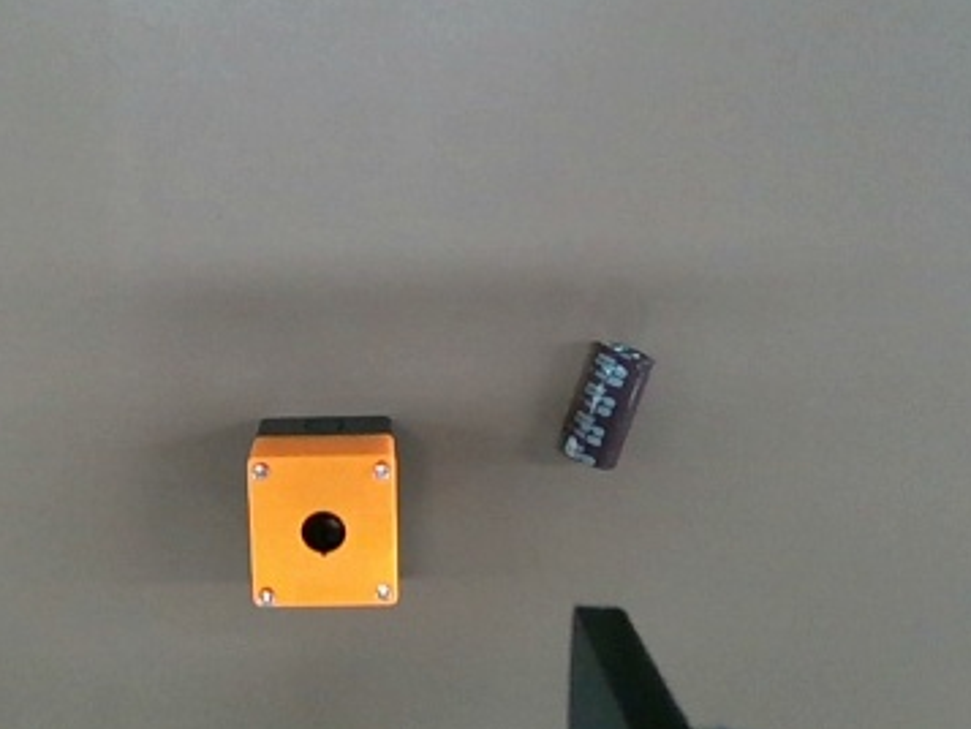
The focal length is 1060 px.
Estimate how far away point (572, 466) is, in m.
0.572
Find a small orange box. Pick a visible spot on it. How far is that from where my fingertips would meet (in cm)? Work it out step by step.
Where the fingertips would meet: at (272, 632), depth ≈ 16.4 cm
Small orange box: at (325, 474), depth ≈ 51.0 cm
Ahead = object depth - fingertip depth = 51.0 - 16.4 = 34.6 cm
Right of the fingertips ≈ 0.3 cm
Down from the fingertips ≈ 4.9 cm
Total distance = √(ahead² + right² + down²) = √(34.6² + 0.3² + 4.9²) = 34.9 cm
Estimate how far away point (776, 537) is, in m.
0.577
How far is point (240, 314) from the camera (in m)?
0.562
